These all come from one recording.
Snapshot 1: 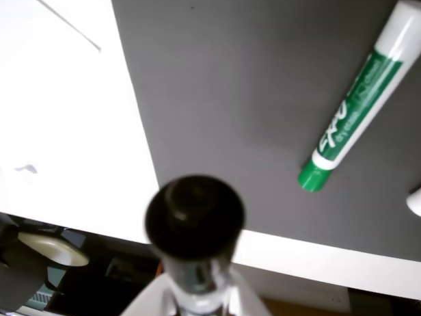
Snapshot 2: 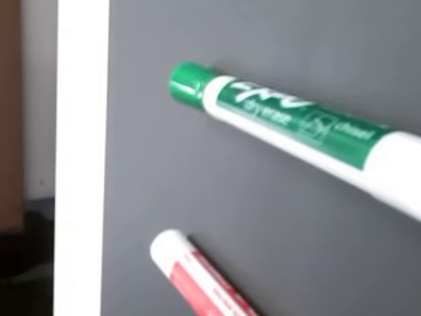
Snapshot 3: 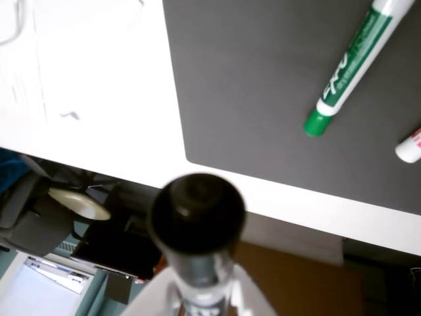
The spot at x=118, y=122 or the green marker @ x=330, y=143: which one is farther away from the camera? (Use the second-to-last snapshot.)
the spot at x=118, y=122

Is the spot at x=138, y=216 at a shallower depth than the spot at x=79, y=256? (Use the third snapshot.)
nope

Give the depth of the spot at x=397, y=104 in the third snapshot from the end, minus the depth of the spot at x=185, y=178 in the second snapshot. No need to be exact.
-10 cm

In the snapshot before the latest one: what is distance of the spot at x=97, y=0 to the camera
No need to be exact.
31 cm

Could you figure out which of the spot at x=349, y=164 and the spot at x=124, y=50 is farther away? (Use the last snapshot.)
the spot at x=349, y=164

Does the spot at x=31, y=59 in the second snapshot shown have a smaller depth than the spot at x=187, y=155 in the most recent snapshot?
nope

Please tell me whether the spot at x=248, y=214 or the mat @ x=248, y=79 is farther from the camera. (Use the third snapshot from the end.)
the spot at x=248, y=214

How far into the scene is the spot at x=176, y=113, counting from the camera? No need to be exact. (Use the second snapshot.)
24 cm

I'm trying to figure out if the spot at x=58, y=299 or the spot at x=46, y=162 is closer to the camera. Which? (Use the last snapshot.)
the spot at x=46, y=162

